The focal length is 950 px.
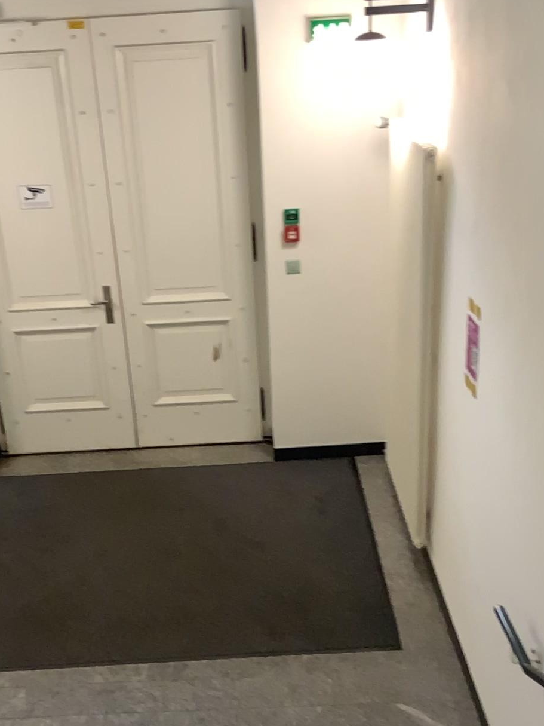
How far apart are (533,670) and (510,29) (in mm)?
1906

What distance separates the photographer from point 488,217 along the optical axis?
3288 millimetres

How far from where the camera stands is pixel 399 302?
455cm

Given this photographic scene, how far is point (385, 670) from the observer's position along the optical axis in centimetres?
415

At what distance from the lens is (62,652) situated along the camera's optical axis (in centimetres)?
432

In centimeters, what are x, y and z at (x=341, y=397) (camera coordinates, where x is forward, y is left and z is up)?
(500, -36, -18)

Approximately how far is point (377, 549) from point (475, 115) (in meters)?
2.39

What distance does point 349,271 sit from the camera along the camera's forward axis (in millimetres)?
4728

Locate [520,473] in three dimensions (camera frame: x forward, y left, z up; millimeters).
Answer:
(2990, -776, -346)

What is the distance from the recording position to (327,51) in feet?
14.6

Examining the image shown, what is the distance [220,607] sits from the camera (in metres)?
4.59

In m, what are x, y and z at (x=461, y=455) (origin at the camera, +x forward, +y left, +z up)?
(3.81, -0.76, -0.37)

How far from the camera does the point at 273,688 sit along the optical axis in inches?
160

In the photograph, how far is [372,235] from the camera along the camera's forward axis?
4.59m
